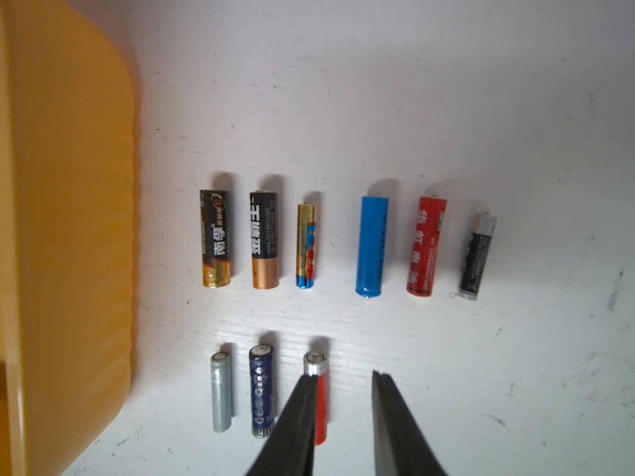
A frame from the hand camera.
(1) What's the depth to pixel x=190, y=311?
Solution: 16.5 cm
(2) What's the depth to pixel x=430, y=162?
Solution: 13.4 cm
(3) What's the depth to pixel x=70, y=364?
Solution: 12.2 cm
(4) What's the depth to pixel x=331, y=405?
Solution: 16.0 cm
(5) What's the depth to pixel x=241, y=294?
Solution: 15.9 cm
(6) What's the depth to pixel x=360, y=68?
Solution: 13.3 cm
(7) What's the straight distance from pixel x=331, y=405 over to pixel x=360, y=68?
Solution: 17.6 cm
